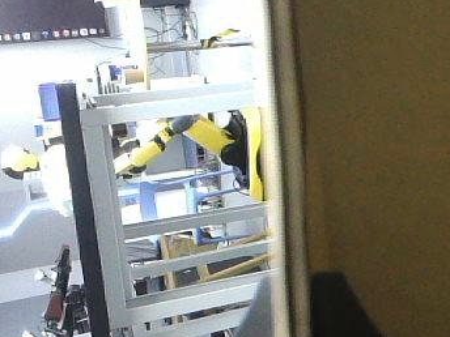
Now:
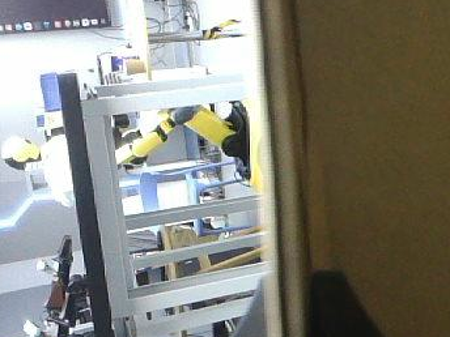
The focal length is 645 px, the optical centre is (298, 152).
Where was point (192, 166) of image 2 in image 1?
[191, 175]
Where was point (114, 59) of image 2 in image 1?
[113, 68]
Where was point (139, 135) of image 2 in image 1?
[137, 144]
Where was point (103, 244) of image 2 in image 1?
[102, 254]
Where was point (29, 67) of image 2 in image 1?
[27, 77]
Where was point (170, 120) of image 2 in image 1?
[169, 129]
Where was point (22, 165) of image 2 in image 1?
[21, 174]
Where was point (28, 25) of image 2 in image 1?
[26, 35]
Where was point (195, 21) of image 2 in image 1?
[193, 31]
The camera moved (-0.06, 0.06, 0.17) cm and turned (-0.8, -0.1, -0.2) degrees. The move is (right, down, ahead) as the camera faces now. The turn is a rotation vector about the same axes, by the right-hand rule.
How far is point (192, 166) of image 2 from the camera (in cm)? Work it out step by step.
In image 1: (191, 175)
Lens distortion: small
With the camera's turn undone = (191, 175) rotated by (0.8, 0.1, 0.2) degrees = (192, 166)
Shift in x = 192 − 192 = 0 px, too small to triangulate
Estimated depth ≈ 467.5 cm
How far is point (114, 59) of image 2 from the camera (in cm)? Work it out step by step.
In image 1: (113, 68)
Lens distortion: small
With the camera's turn undone = (113, 68) rotated by (0.8, 0.1, 0.2) degrees = (114, 58)
Shift in y = 58 − 59 = -1 px, too small to triangulate
Estimated depth ≈ 401.1 cm
